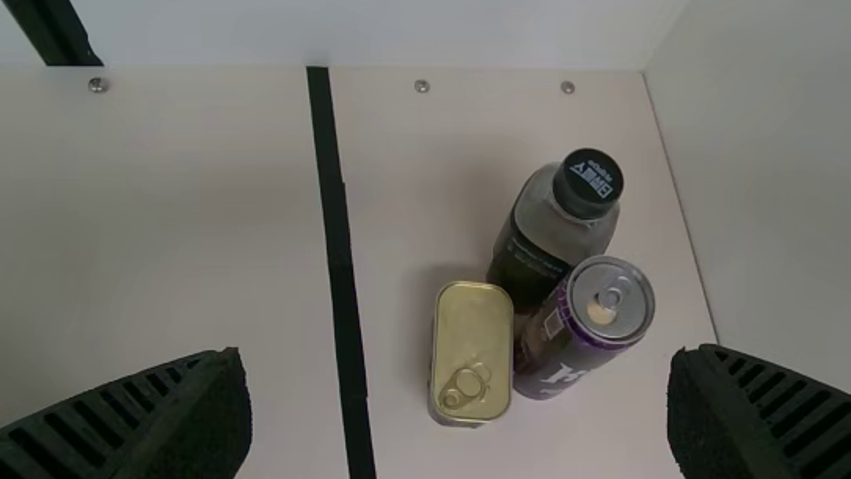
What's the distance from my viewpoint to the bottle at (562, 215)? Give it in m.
0.376 m
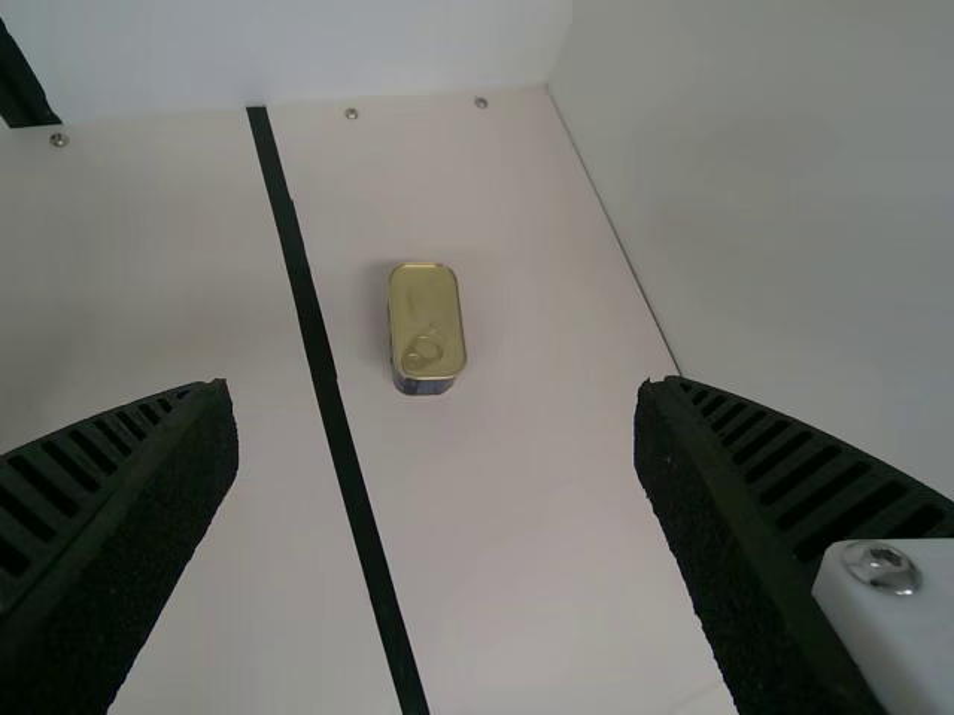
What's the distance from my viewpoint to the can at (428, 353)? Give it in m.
0.450 m
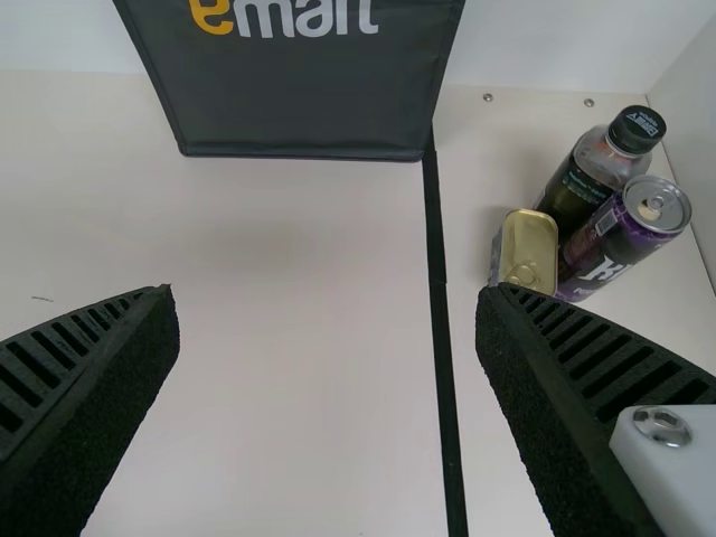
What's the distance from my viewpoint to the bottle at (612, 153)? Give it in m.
0.381 m
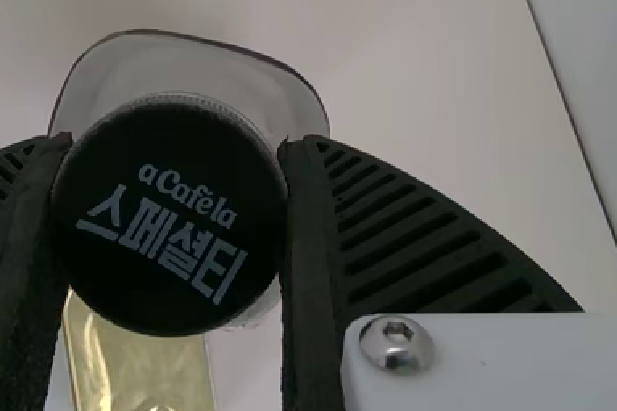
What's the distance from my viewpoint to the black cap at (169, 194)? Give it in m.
0.098 m
